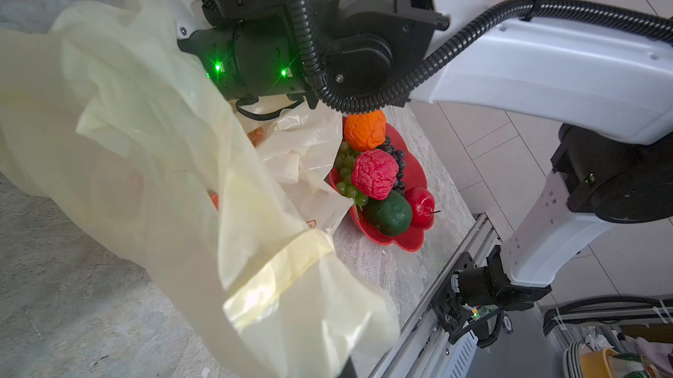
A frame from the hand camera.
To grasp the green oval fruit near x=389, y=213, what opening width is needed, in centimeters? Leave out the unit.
6.5
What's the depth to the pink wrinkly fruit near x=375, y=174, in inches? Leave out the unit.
15.0
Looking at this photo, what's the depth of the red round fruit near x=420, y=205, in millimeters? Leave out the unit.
456
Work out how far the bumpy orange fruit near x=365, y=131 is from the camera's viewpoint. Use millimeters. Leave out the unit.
419
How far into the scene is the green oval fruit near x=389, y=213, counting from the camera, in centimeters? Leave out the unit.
40.2
